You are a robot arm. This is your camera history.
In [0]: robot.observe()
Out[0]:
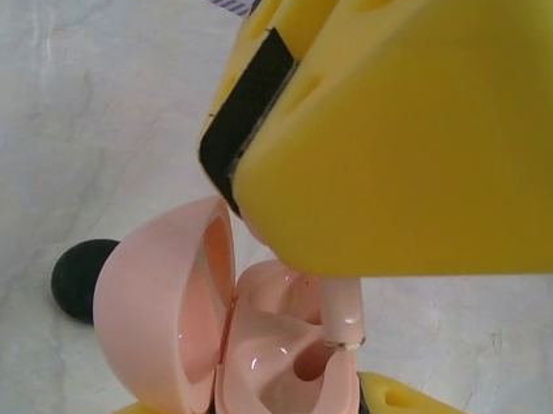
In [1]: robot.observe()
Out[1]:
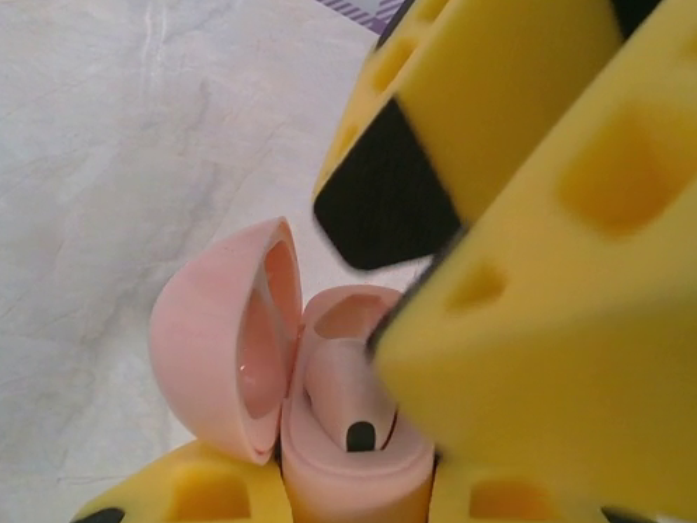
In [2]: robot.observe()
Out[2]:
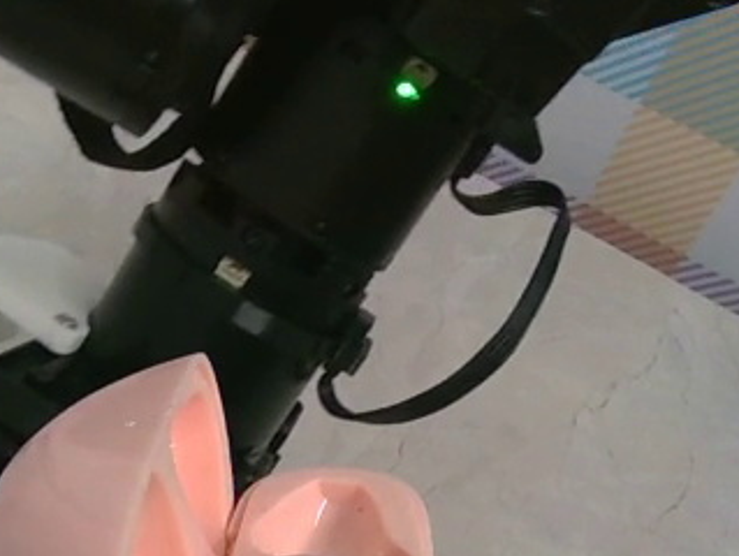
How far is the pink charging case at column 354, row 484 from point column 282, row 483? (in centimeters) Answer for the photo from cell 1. 0.9 cm
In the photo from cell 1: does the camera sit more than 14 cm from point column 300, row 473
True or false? false
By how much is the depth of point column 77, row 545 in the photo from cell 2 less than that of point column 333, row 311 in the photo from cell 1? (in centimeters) 3.4 cm
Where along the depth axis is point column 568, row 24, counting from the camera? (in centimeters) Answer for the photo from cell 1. 7.6 cm
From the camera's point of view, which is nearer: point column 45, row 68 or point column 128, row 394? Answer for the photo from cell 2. point column 128, row 394
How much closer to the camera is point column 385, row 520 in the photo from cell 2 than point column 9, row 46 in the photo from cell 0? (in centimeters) 32.0 cm
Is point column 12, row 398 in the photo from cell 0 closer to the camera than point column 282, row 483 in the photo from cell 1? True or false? false
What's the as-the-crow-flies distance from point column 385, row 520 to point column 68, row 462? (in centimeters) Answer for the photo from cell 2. 3.6 cm
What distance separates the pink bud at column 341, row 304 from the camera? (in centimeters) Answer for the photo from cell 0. 7.9 cm
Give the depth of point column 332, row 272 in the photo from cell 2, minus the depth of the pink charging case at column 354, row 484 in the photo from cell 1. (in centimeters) 15.0 cm
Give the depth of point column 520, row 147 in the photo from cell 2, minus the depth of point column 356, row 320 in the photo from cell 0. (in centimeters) 14.7 cm
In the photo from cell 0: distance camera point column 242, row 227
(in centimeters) 34.3 cm
